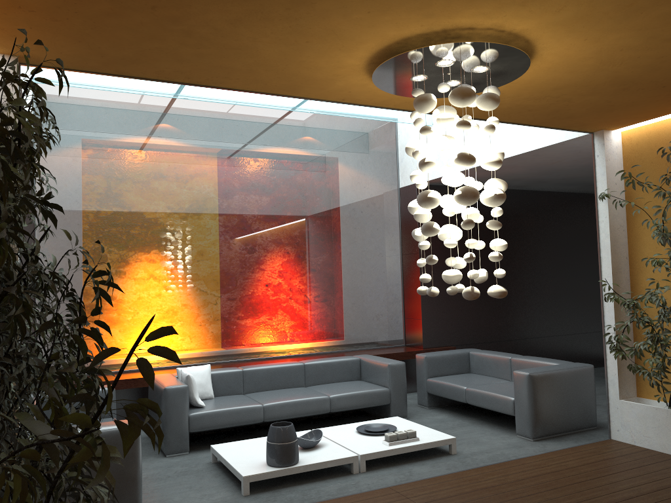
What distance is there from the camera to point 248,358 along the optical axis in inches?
304

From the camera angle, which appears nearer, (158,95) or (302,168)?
(158,95)

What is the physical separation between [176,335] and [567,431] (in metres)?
4.63

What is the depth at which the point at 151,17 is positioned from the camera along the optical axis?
3002 mm

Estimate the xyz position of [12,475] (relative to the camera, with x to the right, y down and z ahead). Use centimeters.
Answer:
(-95, 66, 172)

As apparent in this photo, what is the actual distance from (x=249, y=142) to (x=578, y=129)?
13.8 feet

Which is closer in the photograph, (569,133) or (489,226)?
(489,226)

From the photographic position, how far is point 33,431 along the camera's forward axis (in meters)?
1.00

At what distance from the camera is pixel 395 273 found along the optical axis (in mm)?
8806

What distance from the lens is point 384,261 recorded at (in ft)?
28.7

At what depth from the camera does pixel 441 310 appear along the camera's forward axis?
8.55 metres

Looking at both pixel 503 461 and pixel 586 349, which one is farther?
pixel 586 349

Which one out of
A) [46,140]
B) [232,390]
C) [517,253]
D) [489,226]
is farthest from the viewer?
[517,253]

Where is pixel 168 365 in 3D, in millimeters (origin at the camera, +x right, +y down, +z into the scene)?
(-2082, 1419, 7255)

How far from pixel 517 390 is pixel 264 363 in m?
3.19

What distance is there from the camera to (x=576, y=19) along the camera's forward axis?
3196 millimetres

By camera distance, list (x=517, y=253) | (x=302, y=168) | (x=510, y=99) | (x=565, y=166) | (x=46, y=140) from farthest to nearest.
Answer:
(x=517, y=253) → (x=302, y=168) → (x=565, y=166) → (x=510, y=99) → (x=46, y=140)

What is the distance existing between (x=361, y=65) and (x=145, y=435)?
4.68 metres

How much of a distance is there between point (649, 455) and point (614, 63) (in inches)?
132

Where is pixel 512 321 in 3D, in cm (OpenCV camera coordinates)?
(279, 111, 914)

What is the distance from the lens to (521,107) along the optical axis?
4.82m

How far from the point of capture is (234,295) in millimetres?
7680

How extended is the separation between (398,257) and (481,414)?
9.32 feet
